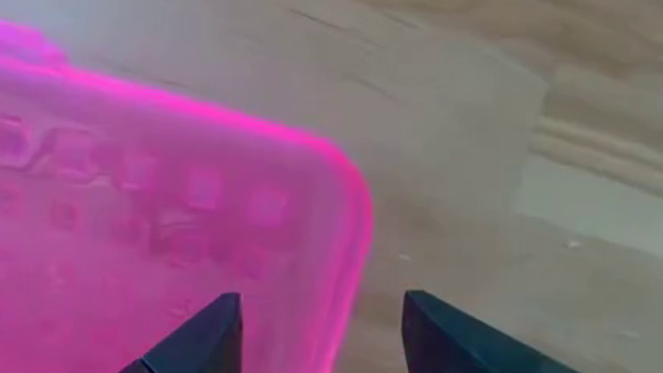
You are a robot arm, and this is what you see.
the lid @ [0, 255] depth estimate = 14 centimeters
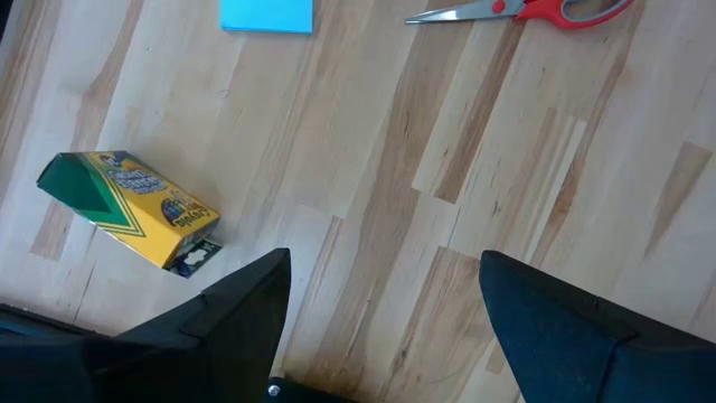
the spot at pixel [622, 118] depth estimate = 34 centimeters
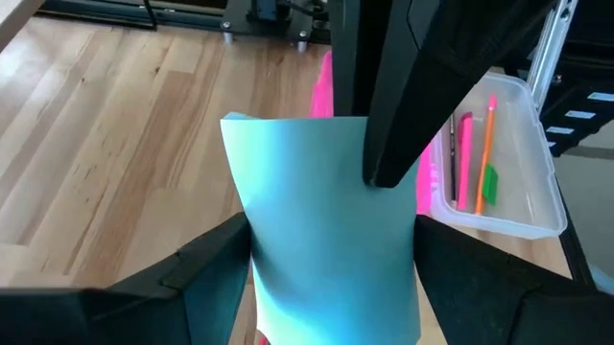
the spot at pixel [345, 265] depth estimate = 9 centimeters
